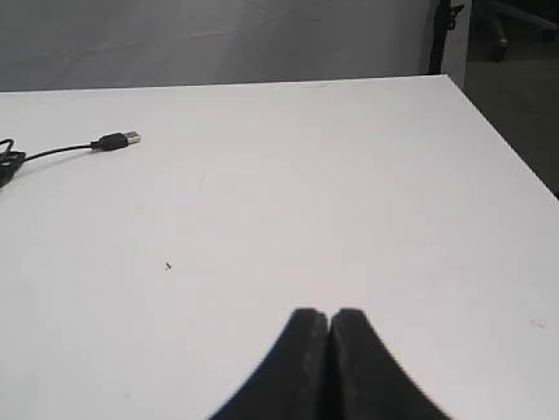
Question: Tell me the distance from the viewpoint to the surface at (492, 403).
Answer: 325 mm.

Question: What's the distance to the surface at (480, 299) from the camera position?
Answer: 391 mm.

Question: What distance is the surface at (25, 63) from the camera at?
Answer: 1025 mm.

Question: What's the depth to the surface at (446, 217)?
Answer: 468 mm.

